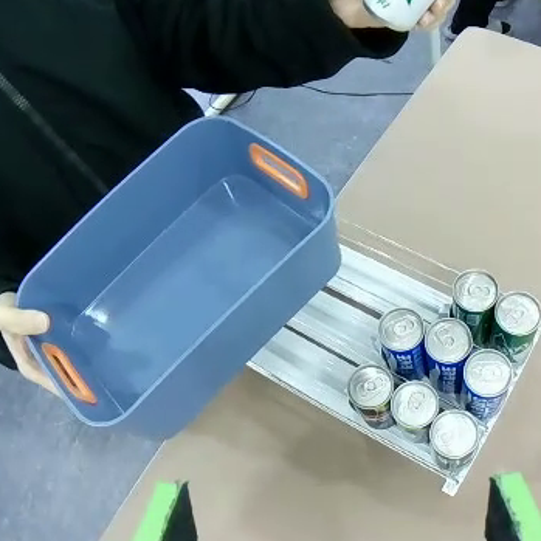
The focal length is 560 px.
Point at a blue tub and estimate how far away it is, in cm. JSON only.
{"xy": [210, 247], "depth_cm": 60.0}
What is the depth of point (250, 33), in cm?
56.9
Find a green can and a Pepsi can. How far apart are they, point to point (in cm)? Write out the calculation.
Green can: pixel (520, 310), depth ≈ 58.3 cm
Pepsi can: pixel (403, 332), depth ≈ 59.9 cm
Gap in the image plane ≈ 12.8 cm
Depth gap = 59.9 − 58.3 = 1.6 cm
Total distance = √(gap in the image plane² + depth gap²) = √(12.8² + 1.6²) = 12.9 cm
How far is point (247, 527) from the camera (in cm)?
68.5
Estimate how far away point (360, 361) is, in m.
0.739
